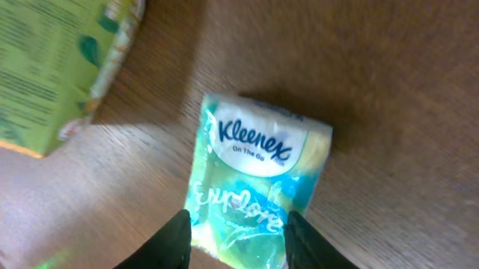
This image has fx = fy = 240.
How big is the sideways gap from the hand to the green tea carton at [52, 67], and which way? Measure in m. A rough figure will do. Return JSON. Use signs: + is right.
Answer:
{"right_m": -0.08}
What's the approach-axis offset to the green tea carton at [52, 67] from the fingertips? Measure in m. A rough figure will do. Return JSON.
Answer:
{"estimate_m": 0.04}
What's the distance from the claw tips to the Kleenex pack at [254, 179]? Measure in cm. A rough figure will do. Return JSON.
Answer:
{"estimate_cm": 2}
